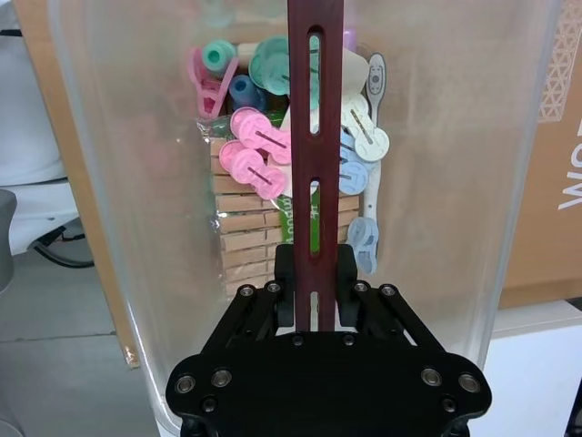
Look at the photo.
Distance from the surface at x=212, y=391 to the surface at x=561, y=64? Just about 39.8 cm.
Is it the case that the surface at x=172, y=59 is closer to the camera than the surface at x=281, y=274? Reply YES or NO. NO
the depth at the surface at x=212, y=391? About 10.5 cm.
Tell me the distance from the viewpoint to the surface at x=515, y=101. 32.6 cm.
How long would a straight line from the surface at x=281, y=274 to the surface at x=515, y=101 be? Approximately 30.1 cm.
Is it more than 20 cm from the camera to the surface at x=493, y=341? Reply YES or NO. YES
